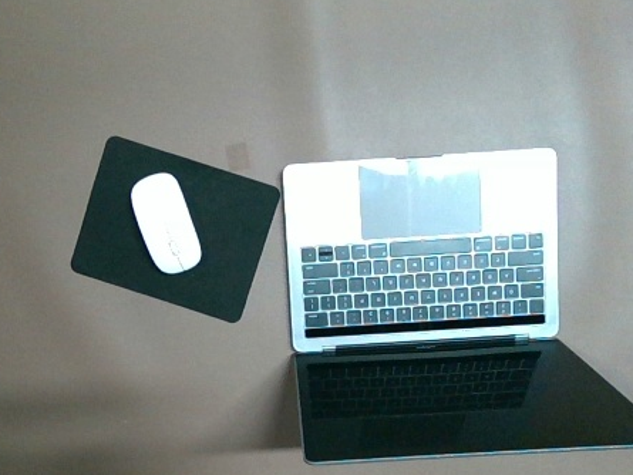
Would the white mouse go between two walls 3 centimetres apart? Nope
